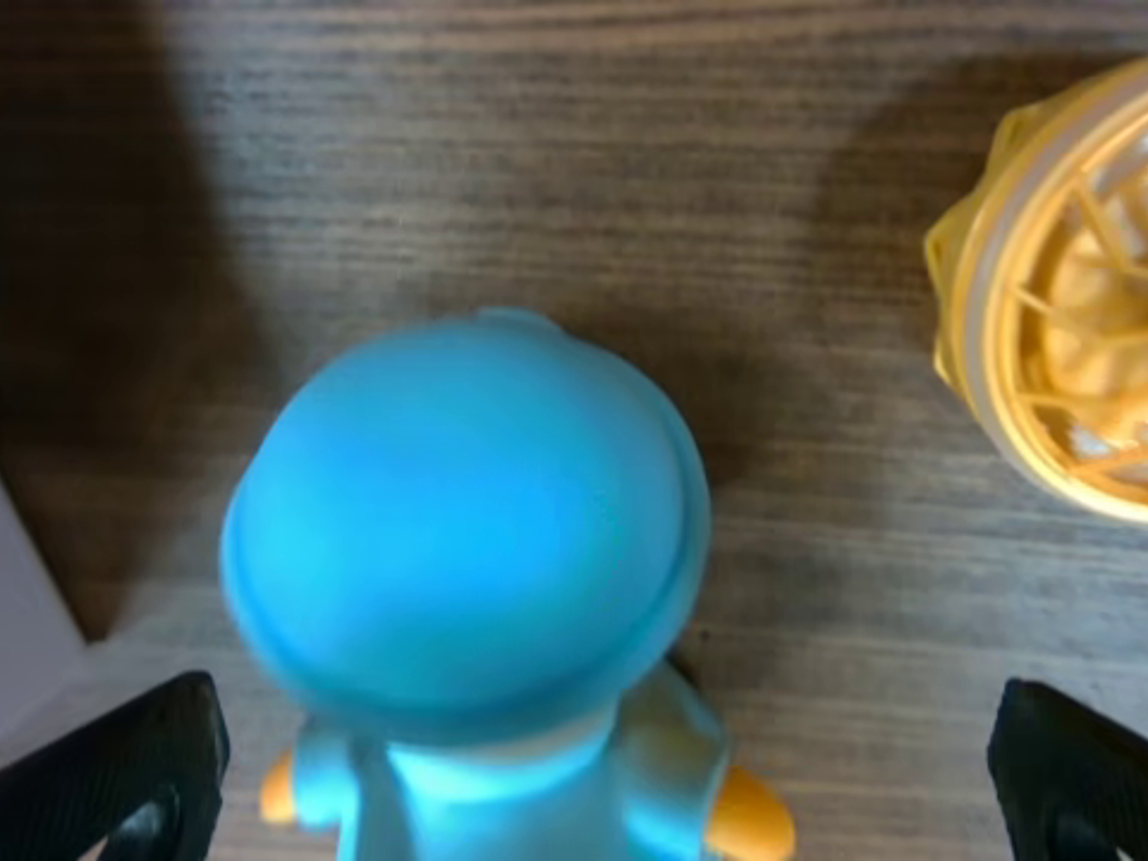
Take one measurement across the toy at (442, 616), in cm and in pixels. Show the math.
Actual span ~ 4.7 cm
Edges: (254, 650), (702, 571)
Apparent span = sqrt((702 - 254)**2 + (650 - 571)**2) = 455 px
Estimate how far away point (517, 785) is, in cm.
9.8
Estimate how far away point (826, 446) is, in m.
0.11
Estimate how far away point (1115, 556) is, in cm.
11.6
